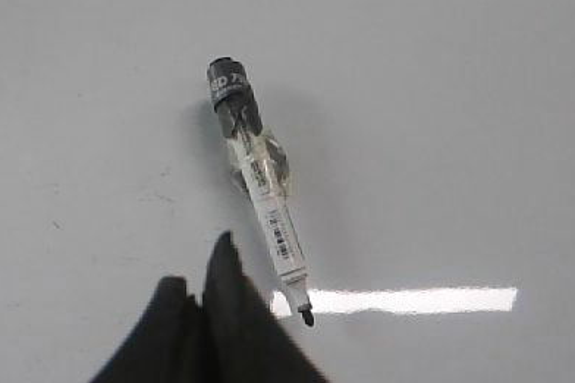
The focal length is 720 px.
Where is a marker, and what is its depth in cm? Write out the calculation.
Pixel: (257, 157)
Endpoints: (226, 58), (310, 325)
Size in pixels = √((310 − 226)² + (325 − 58)²) = 280 px
Physical size ≈ 13.6 cm
Distance from the camera = focal length × physical size ÷ size in pixels = 720 × 13.6 ÷ 280 = 35.0 cm
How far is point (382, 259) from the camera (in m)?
0.36
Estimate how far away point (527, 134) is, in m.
0.37
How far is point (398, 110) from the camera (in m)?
0.38
